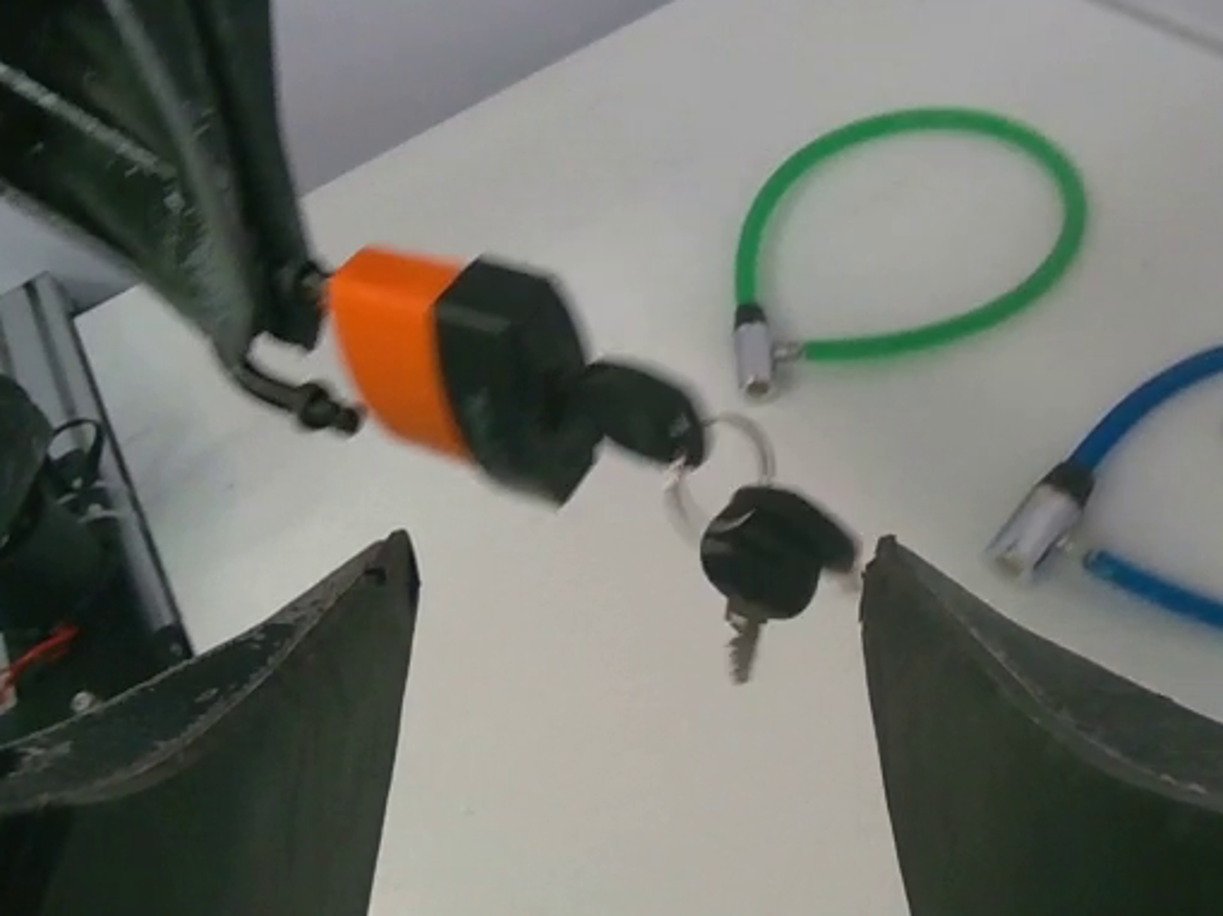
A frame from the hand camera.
Q1. Do you know how wide the key at <631, 399> is?
A1. 0.014m.

Q2. What depth would a depth sensor at the camera report for the key at <631, 399>?
A2. 0.164m.

Q3. Please estimate the real-world length of the key at <631, 399>, taking its longest visible dimension.
A3. 0.023m.

